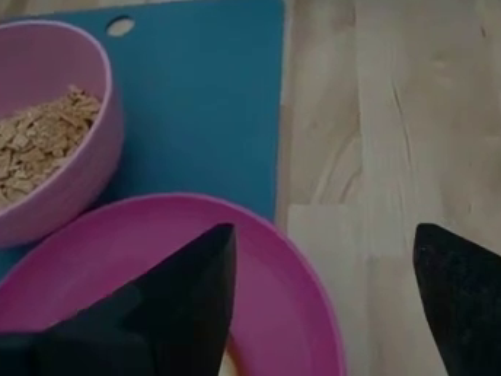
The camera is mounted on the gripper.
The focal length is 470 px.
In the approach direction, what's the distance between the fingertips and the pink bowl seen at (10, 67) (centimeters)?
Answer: The gripper's remaining advance to be level with the pink bowl seen at (10, 67) is 22.5 centimeters.
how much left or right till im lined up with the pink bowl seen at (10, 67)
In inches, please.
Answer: In the left-right direction, the pink bowl seen at (10, 67) is displaced from the claw by 7.9 inches to the left.
